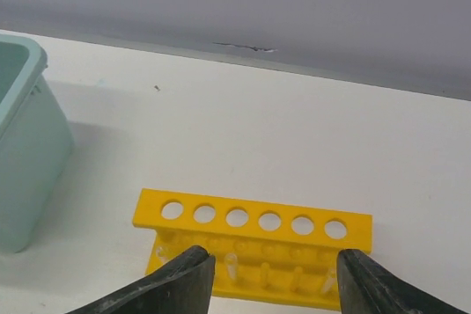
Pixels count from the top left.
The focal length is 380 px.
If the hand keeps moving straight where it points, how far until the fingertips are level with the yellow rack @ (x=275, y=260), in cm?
The yellow rack: 14 cm.
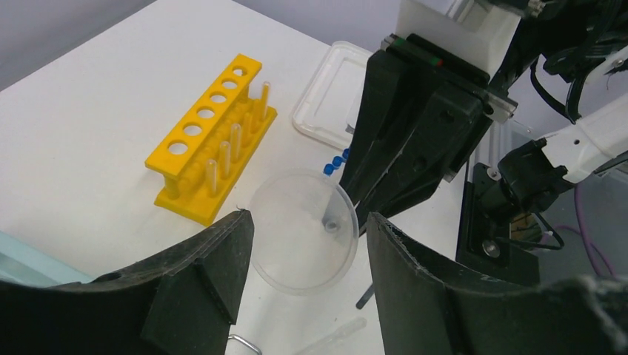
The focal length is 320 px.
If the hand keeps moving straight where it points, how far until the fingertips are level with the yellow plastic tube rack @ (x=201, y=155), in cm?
The yellow plastic tube rack: 19 cm.
